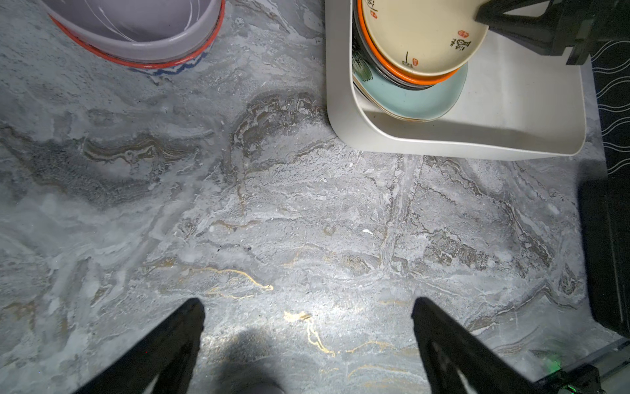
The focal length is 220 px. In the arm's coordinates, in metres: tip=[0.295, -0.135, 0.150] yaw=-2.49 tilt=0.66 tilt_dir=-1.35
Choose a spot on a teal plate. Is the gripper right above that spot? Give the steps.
Teal plate: pixel (416, 105)
Going straight down, the gripper lands at: (265, 255)
Error right in the picture ≈ 0.179 m
Error up in the picture ≈ 0.164 m
Picture right, in the arm's axes = (cos(yaw), sin(yaw)) = (cos(-2.49), sin(-2.49)) = (-0.795, -0.606)
Picture up, in the arm's axes = (-sin(yaw), cos(yaw)) = (0.606, -0.795)
Move = error right × picture right + error up × picture up = 0.179 × (-0.795, -0.606) + 0.164 × (0.606, -0.795) = (-0.043, -0.239) m
New position = tip + move = (0.295, -0.135) + (-0.043, -0.239) = (0.252, -0.374) m
Length of the move = √((-0.043)² + (-0.239)²) = 0.243 m
Lined up (within 0.02 m)? 0.243 ≥ 0.02, so no
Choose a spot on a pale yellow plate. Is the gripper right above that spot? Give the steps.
Pale yellow plate: pixel (427, 34)
Going straight down, the gripper lands at: (265, 255)
Error right in the picture ≈ 0.176 m
Error up in the picture ≈ 0.233 m
Picture right, in the arm's axes = (cos(yaw), sin(yaw)) = (cos(-2.49), sin(-2.49)) = (-0.795, -0.606)
Picture up, in the arm's axes = (-sin(yaw), cos(yaw)) = (0.606, -0.795)
Move = error right × picture right + error up × picture up = 0.176 × (-0.795, -0.606) + 0.233 × (0.606, -0.795) = (0.001, -0.292) m
New position = tip + move = (0.295, -0.135) + (0.001, -0.292) = (0.296, -0.427) m
Length of the move = √(0.001² + (-0.292)²) = 0.292 m
Lined up (within 0.02 m)? 0.292 ≥ 0.02, so no
